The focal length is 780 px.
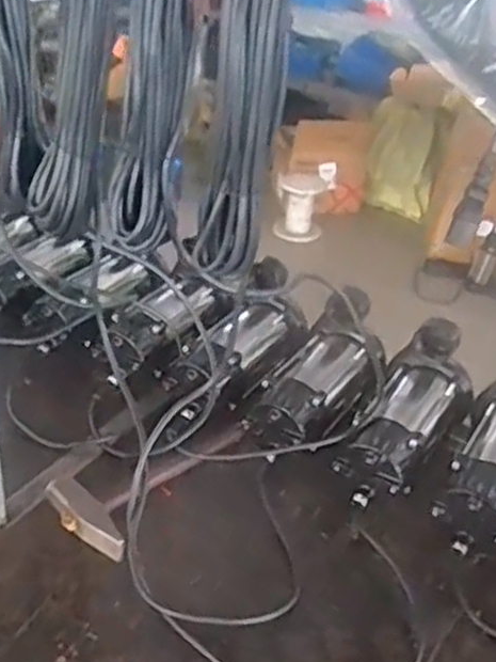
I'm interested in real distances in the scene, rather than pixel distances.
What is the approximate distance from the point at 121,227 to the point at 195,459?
34.7cm

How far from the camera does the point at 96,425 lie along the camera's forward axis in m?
1.035

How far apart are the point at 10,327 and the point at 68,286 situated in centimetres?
11.2

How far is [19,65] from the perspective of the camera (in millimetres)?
786

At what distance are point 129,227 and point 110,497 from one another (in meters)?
0.335

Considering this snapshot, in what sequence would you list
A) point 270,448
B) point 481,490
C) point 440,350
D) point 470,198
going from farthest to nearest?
point 440,350, point 270,448, point 481,490, point 470,198

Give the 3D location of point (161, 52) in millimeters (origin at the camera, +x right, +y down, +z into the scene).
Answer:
(-77, -247, 699)

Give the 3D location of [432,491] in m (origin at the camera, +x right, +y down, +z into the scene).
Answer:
(0.224, 0.197, 0.954)

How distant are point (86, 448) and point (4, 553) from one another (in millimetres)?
187

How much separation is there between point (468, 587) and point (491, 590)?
24mm

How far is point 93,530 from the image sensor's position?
2.788 ft

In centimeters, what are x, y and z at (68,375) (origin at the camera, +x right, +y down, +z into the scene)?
(-26.9, 6.7, 115.3)

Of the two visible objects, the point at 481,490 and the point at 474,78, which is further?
the point at 481,490

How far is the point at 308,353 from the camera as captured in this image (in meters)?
1.117

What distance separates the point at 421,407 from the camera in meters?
1.016

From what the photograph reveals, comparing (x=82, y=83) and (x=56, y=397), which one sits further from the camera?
(x=56, y=397)

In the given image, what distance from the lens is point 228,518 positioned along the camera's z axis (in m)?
0.913

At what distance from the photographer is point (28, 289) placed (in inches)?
46.98

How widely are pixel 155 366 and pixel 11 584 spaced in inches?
15.94

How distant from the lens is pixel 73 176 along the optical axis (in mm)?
779

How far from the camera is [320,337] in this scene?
113.2 cm

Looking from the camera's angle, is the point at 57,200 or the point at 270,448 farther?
the point at 270,448

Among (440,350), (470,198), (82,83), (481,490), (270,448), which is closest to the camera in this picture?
(470,198)
